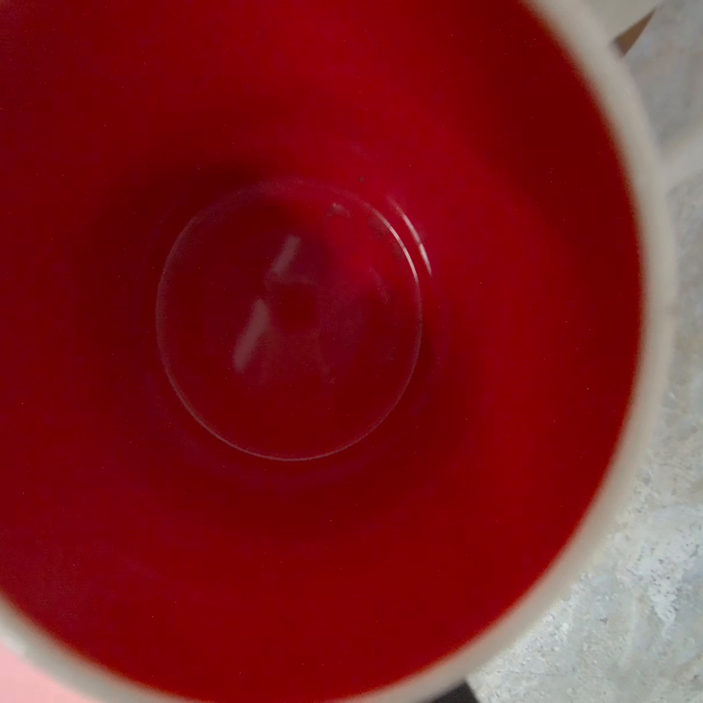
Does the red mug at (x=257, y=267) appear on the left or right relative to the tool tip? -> Confirmed: left.
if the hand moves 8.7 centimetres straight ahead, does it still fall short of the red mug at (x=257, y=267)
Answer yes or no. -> No.
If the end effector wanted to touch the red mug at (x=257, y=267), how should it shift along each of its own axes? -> You'd move 2.1 centimetres to the left, 6.2 centimetres up and 5.7 centimetres forward.
